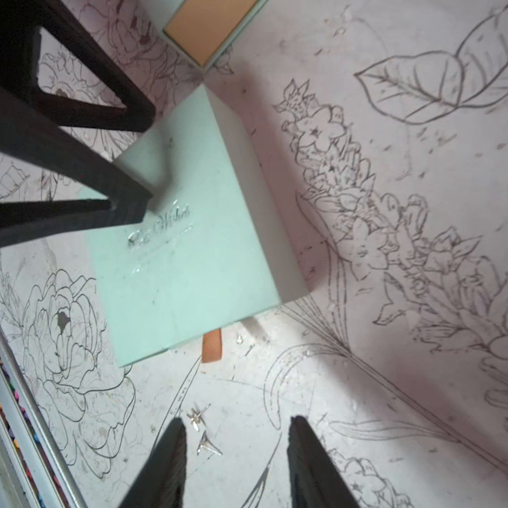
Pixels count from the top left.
Q1. Distance between end-effector fingertips and the mint-green jewelry box @ <186, 260> in cm? Number only.
A1. 6.5

Q2. What's the left-right separation from the fingertips to the orange-lined mint tray @ <209, 28> in cm?
A2. left 1.4

Q3. As seen by the hand camera, should the hand move up or down to line up on the orange-lined mint tray @ <209, 28>?
A3. up

Q4. What forward advance puts the fingertips level with the orange-lined mint tray @ <209, 28> in cm? Number only.
A4. 11.5

